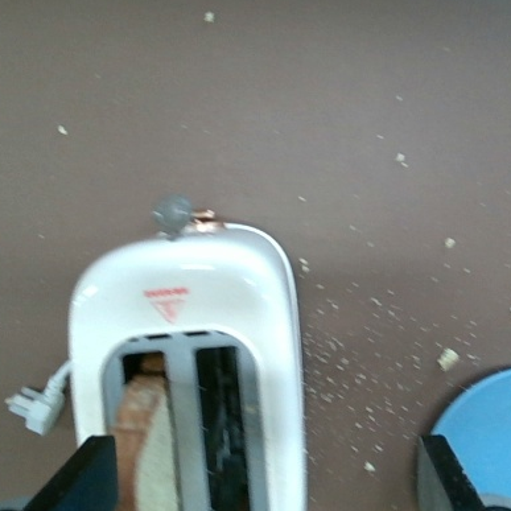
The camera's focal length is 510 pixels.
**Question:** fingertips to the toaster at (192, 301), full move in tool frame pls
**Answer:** 0.051 meters to the left, 0.024 meters up, 0.122 meters forward

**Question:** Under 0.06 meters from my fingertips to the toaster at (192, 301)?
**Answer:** no

